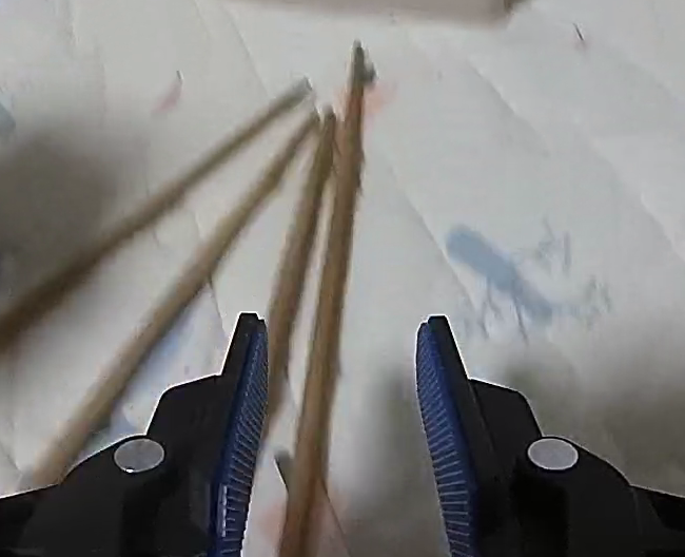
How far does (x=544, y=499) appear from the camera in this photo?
0.261 ft

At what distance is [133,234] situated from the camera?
0.235 m

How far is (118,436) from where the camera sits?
0.603 ft

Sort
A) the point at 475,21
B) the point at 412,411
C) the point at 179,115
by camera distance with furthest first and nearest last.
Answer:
the point at 475,21, the point at 179,115, the point at 412,411

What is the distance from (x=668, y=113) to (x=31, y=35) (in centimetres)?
35.0

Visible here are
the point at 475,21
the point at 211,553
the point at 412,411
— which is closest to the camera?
the point at 211,553

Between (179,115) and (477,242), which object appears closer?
(477,242)

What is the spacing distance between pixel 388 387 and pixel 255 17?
0.227 metres

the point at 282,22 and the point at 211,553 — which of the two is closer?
the point at 211,553

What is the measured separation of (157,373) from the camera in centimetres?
19.7

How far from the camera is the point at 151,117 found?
0.279 meters

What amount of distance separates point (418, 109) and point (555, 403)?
142 millimetres

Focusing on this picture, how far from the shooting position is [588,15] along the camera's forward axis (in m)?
0.306

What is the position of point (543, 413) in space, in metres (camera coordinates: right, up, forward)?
(0.057, -0.040, 0.179)

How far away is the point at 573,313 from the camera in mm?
199

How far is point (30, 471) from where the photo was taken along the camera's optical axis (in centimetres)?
17.8

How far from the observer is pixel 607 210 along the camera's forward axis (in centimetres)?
22.3

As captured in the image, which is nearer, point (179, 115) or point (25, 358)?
point (25, 358)

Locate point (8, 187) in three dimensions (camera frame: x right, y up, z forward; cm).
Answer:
(-14.7, 3.6, 25.8)

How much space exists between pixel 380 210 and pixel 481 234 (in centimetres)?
3.7

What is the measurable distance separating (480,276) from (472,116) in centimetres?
8.3

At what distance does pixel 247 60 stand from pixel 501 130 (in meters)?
0.130

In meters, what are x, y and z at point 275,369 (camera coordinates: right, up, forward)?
(-0.020, -0.028, 0.196)
